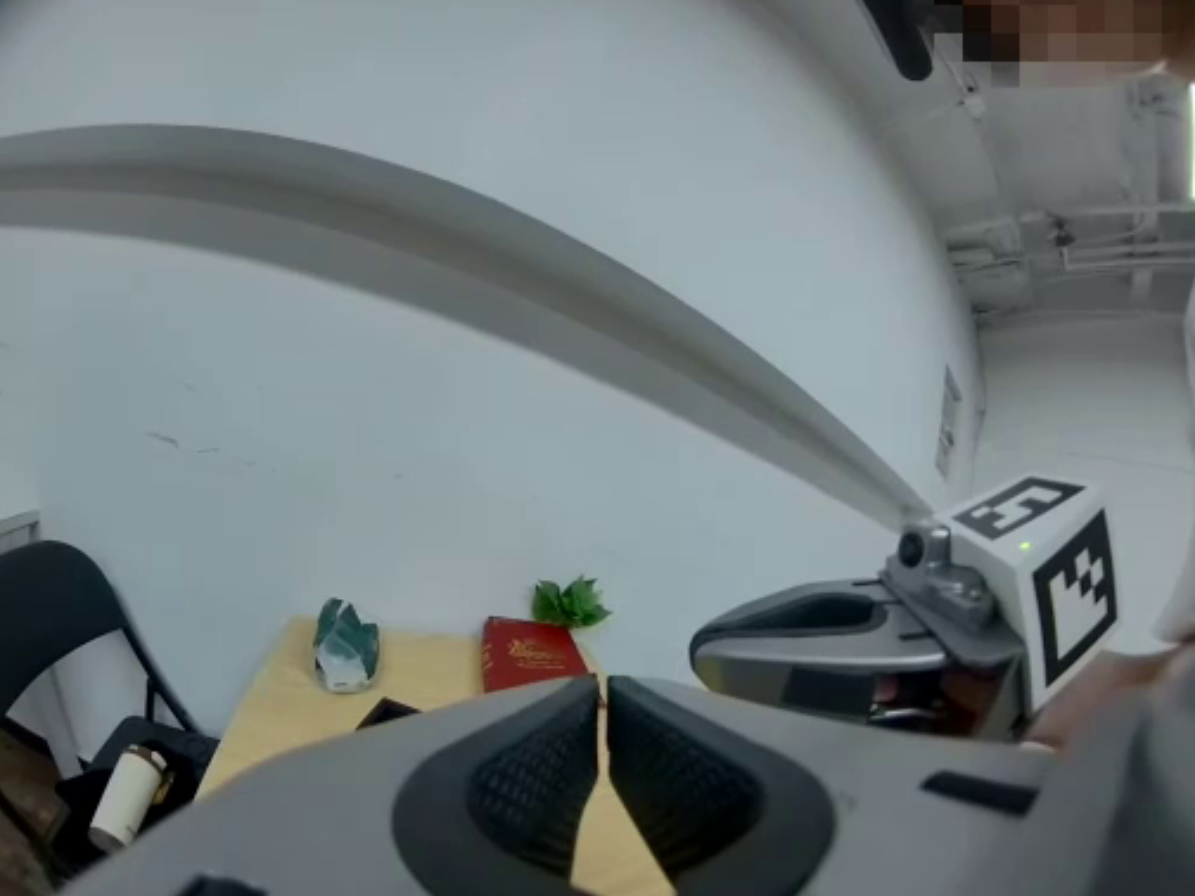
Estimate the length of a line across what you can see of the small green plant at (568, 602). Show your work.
True span: about 15.0 cm
Opposite edges: (534, 602), (601, 602)
Apparent span = 601 - 534 = 67 px
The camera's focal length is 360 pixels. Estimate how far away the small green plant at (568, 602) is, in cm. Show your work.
Depth = focal length * true span / apparent span = 360 * 15.0 / 67 = 80.6 cm
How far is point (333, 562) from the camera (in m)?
0.564
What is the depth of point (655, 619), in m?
0.910
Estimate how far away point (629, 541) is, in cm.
83.8
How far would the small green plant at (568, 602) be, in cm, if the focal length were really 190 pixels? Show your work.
Depth = focal length * true span / apparent span = 190 * 15.0 / 67 = 42.5 cm
